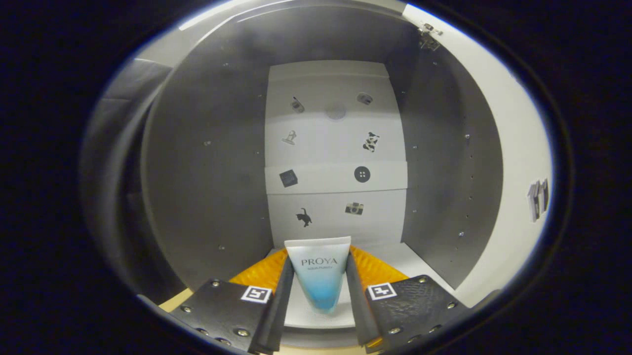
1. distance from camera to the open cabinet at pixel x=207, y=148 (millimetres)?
162 mm
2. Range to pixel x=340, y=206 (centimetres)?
36.9 cm
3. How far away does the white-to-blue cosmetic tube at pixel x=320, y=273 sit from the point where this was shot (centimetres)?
11.4 cm
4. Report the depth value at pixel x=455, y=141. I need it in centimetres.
16.7 cm
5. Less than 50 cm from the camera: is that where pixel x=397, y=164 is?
yes
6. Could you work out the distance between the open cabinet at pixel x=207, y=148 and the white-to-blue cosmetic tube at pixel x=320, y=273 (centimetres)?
20.1 cm
